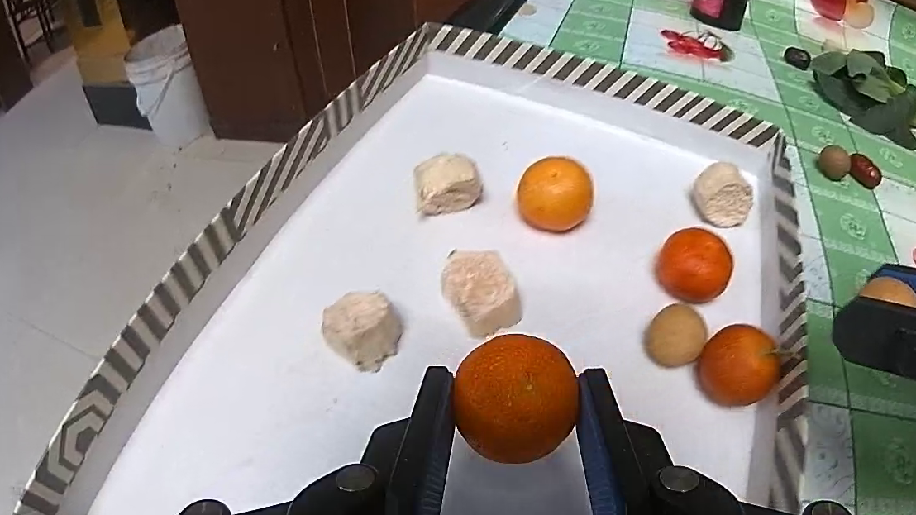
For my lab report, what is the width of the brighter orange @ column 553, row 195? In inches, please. 1.3 in
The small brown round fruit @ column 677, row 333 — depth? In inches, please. 7.2 in
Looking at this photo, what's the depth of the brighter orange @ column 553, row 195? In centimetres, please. 21.6 cm
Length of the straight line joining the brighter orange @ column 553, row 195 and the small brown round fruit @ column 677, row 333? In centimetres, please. 7.8 cm
